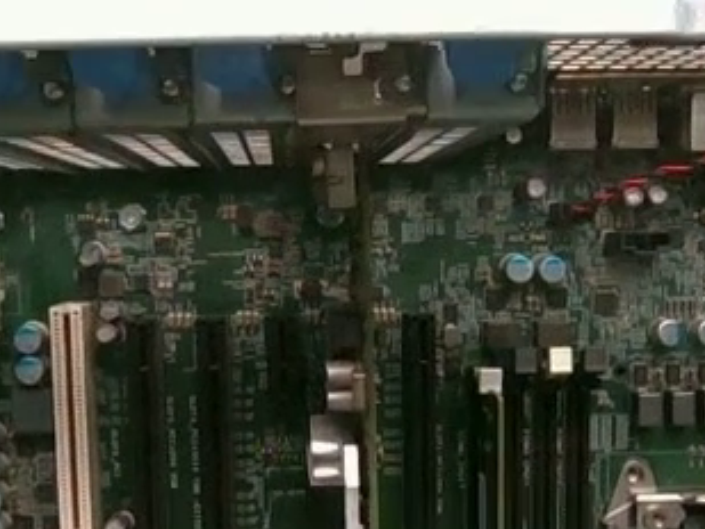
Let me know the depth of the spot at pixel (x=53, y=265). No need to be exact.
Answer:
26 centimetres
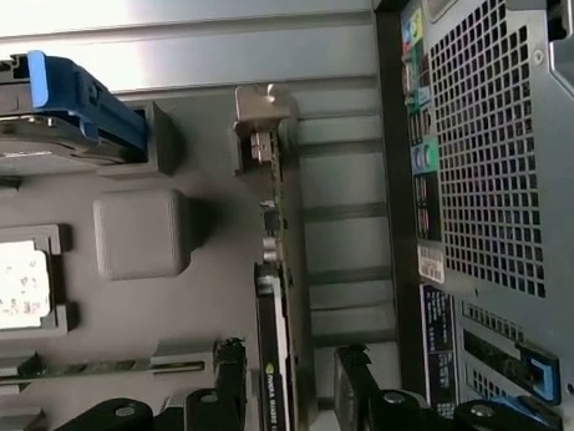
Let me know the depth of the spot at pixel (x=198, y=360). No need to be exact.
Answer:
27 centimetres
